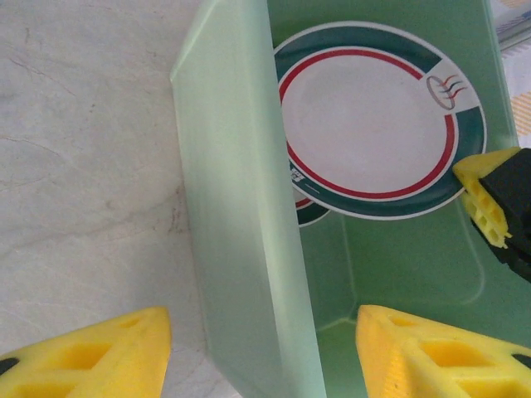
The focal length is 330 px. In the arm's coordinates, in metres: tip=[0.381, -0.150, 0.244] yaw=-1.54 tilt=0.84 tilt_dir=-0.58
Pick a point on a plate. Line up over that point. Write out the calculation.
Plate: pixel (382, 112)
Spot straight below the gripper: (123, 286)
Error right in the picture ≈ 0.167 m
Error up in the picture ≈ 0.141 m
Picture right, in the arm's axes = (cos(yaw), sin(yaw)) = (cos(-1.54), sin(-1.54)) = (0.031, -1.000)
Picture up, in the arm's axes = (-sin(yaw), cos(yaw)) = (1.000, 0.031)
Move = error right * picture right + error up * picture up = 0.167 * (0.031, -1.000) + 0.141 * (1.000, 0.031) = (0.146, -0.163) m
Target = tip + move = (0.381, -0.150) + (0.146, -0.163) = (0.527, -0.313) m
Length of the move = sqrt(0.146^2 + (-0.163)^2) = 0.219 m
Lined up before moving (within 0.02 m)? 0.219 >= 0.02, so no
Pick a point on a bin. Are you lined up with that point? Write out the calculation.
Bin: pixel (284, 289)
Spot straight below the gripper: (123, 286)
Error right in the picture ≈ 0.033 m
Error up in the picture ≈ 0.006 m
Picture right, in the arm's axes = (cos(yaw), sin(yaw)) = (cos(-1.54), sin(-1.54)) = (0.031, -1.000)
Picture up, in the arm's axes = (-sin(yaw), cos(yaw)) = (1.000, 0.031)
Move = error right * picture right + error up * picture up = 0.033 * (0.031, -1.000) + 0.006 * (1.000, 0.031) = (0.007, -0.033) m
Target = tip + move = (0.381, -0.150) + (0.007, -0.033) = (0.388, -0.183) m
Length of the move = sqrt(0.007^2 + (-0.033)^2) = 0.034 m
Lined up (within 0.02 m)? 0.034 >= 0.02, so no
